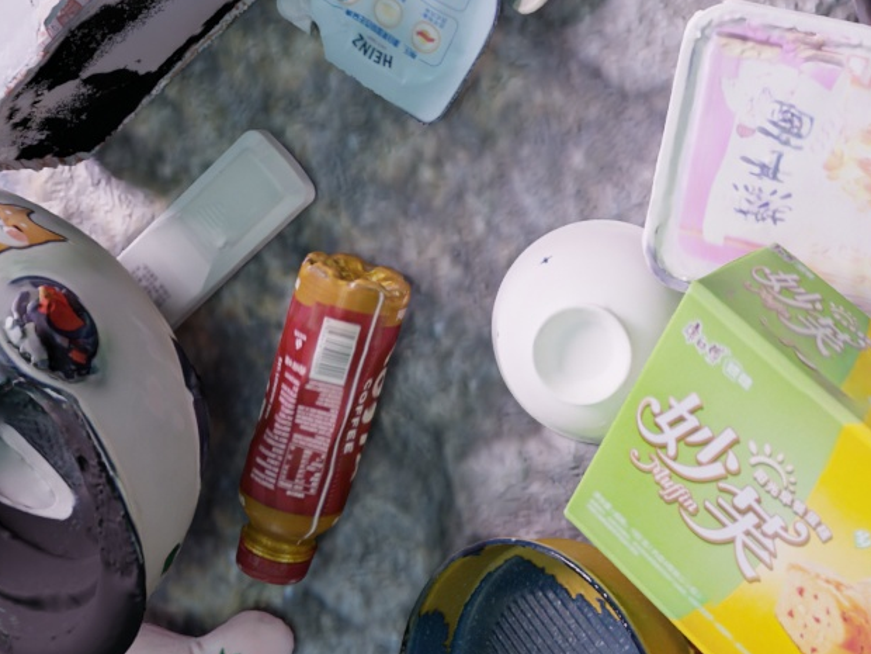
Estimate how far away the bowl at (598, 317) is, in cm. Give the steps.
Opposite edges: (637, 226), (530, 416)
Physical size across the view ~ 10.8 cm
Size in pixels = sqrt((637 - 530)**2 + (416 - 226)**2) = 218 px
Focal length ~ 1290 px
Depth = focal length * physical size / size in pixels = 1290 * 10.8 / 218 = 63.9 cm
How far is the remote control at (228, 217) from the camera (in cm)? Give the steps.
Opposite edges: (146, 289), (291, 154)
Physical size across the view ~ 10.6 cm
Size in pixels = sqrt((291 - 146)**2 + (289 - 154)**2) = 198 px
Depth = focal length * physical size / size in pixels = 1290 * 10.6 / 198 = 69.1 cm
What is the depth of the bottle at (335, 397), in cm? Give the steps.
Opposite edges: (363, 260), (264, 582)
Physical size across the view ~ 17.7 cm
Size in pixels = sqrt((363 - 264)**2 + (582 - 260)**2) = 337 px
Depth = focal length * physical size / size in pixels = 1290 * 17.7 / 337 = 67.8 cm
